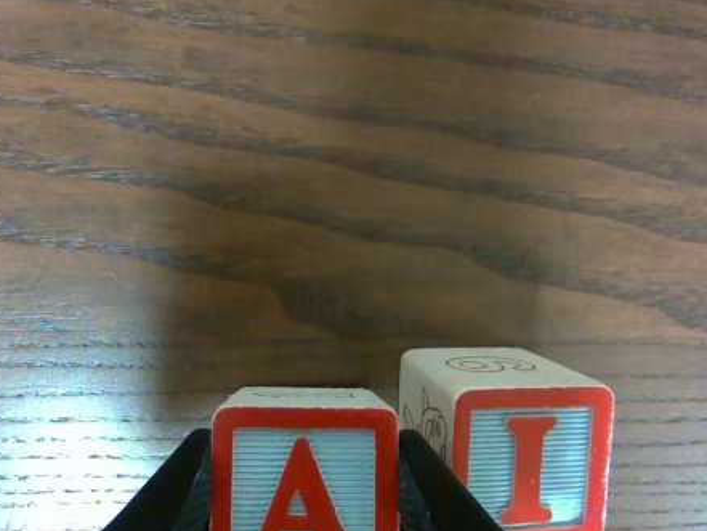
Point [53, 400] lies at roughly 10.2 cm from the camera.
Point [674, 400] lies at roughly 13.5 cm from the camera.
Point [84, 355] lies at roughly 10.3 cm from the camera.
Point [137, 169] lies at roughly 10.2 cm from the camera.
